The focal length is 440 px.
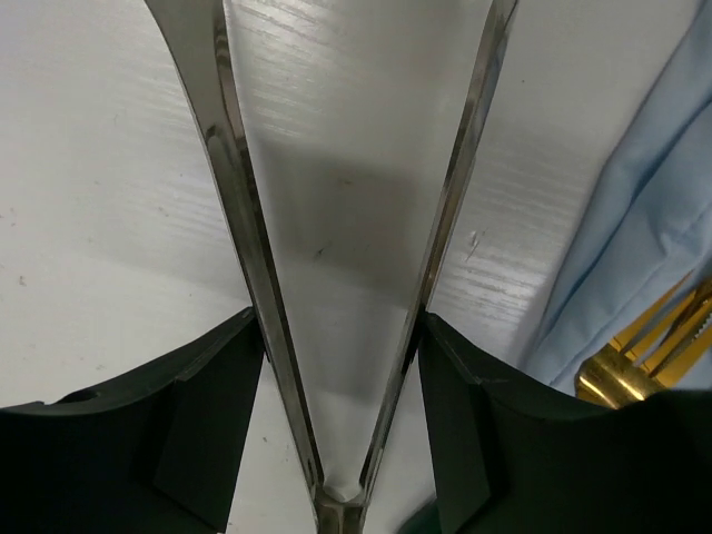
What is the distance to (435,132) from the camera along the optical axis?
0.125 meters

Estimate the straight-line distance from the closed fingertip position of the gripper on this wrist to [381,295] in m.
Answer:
0.017

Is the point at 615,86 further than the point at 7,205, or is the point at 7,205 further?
the point at 7,205

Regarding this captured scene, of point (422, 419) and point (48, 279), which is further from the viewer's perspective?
point (422, 419)

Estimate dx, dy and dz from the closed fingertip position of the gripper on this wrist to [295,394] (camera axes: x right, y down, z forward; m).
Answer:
(-0.018, 0.033, 0.025)

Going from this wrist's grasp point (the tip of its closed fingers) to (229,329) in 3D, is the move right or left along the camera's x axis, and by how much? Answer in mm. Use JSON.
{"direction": "left", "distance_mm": 29}

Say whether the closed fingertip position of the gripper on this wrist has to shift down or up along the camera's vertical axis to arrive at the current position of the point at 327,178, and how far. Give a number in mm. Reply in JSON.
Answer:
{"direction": "up", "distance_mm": 45}

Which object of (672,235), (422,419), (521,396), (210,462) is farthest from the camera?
(422,419)

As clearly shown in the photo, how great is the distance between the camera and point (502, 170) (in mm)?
129

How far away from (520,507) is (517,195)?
95 mm

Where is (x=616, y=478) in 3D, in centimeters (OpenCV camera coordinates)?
(2.4, 1.9, 4.0)

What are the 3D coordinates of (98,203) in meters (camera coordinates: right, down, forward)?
(-0.082, -0.022, 0.139)

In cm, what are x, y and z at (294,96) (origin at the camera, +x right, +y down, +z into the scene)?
(-1.7, -4.9, 12.1)

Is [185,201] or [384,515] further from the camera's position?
[384,515]

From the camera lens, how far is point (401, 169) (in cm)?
13.0

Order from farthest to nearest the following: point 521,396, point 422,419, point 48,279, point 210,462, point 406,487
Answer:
1. point 406,487
2. point 422,419
3. point 48,279
4. point 210,462
5. point 521,396

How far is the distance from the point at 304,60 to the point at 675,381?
16.4 cm

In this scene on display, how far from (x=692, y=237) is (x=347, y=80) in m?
0.106

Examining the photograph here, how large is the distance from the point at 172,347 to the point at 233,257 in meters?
0.049

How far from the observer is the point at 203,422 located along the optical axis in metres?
0.094

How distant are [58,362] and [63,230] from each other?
6.2cm

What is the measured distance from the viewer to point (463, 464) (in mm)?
83

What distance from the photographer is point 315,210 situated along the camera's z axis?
138mm

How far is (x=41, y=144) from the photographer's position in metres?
0.130

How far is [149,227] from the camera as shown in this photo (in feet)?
0.467

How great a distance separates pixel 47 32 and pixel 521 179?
137 millimetres

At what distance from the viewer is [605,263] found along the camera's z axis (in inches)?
5.26
